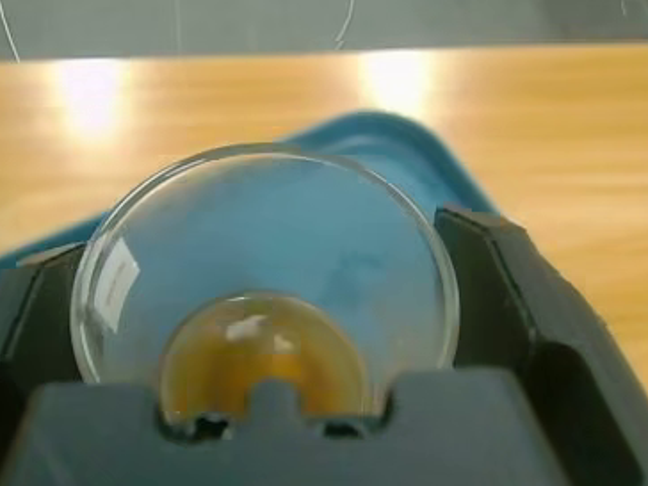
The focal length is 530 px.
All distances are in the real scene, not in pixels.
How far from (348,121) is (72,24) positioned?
1252mm

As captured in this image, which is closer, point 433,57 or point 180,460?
point 180,460

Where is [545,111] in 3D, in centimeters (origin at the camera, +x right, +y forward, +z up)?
(10.4, 27.2, 6.2)

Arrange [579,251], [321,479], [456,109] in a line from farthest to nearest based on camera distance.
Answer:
[456,109] → [579,251] → [321,479]

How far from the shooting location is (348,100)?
0.256 meters

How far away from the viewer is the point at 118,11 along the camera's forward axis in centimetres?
126.3

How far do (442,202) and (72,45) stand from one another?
4.045 ft

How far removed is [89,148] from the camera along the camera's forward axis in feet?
0.735

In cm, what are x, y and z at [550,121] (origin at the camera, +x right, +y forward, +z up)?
(10.6, 26.9, 5.7)

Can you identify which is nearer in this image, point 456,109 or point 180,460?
point 180,460

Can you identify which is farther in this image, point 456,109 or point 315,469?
point 456,109

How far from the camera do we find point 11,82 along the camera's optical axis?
0.764 feet

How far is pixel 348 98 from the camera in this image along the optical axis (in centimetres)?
25.7

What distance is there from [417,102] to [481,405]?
0.224 meters

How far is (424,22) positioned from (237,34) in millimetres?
461

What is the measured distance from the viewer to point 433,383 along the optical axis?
0.059 meters

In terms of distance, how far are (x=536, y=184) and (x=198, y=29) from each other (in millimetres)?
1191

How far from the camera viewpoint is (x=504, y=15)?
141.7 centimetres

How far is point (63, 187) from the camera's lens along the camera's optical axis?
0.214 metres

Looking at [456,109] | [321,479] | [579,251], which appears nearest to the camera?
[321,479]

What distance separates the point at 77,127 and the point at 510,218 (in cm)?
19.4

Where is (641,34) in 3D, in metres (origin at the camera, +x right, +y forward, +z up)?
(0.778, 1.441, 0.511)

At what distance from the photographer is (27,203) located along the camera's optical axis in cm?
20.8
